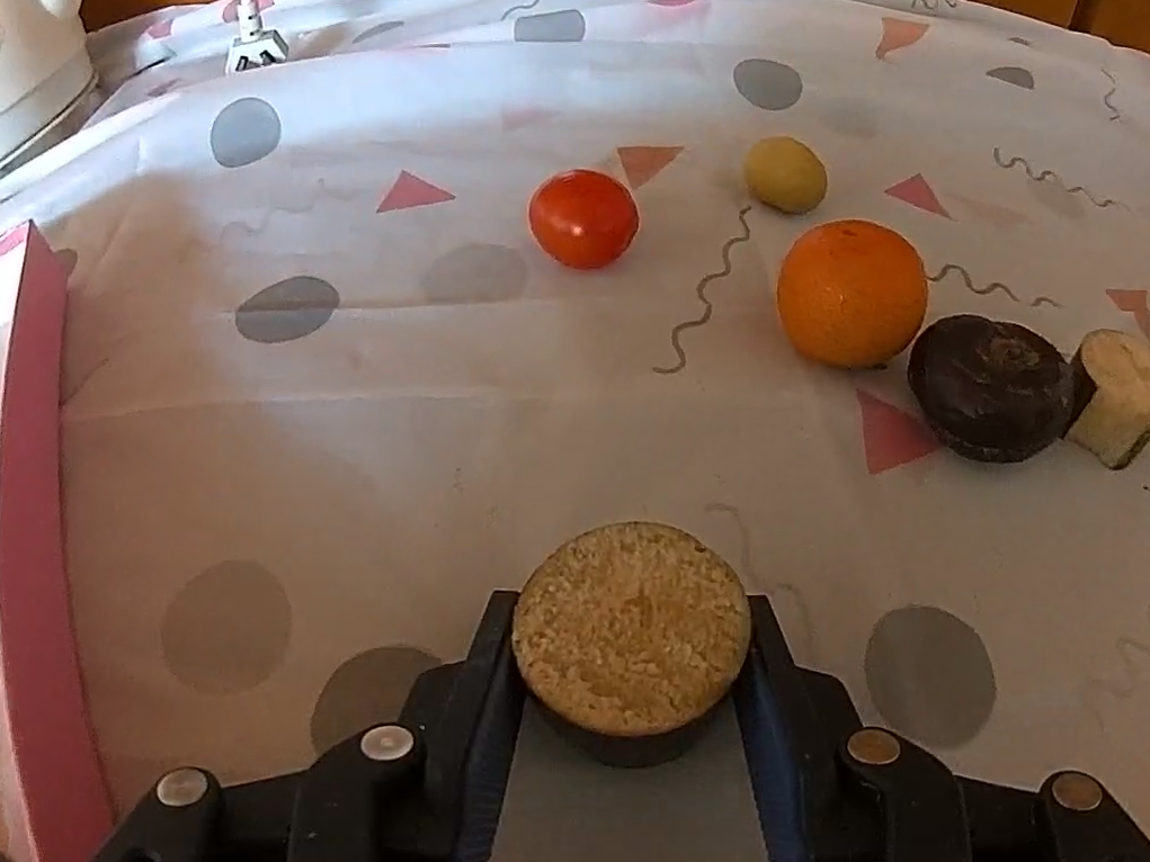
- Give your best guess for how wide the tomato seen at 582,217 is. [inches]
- 1.2 in
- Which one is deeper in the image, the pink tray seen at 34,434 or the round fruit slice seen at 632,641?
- the pink tray
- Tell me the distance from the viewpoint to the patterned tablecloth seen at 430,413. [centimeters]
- 15.7 cm
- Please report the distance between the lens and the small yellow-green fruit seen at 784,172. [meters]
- 0.210 m
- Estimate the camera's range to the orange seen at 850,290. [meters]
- 0.157 m
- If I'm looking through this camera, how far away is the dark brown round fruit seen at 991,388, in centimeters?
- 14.7 cm
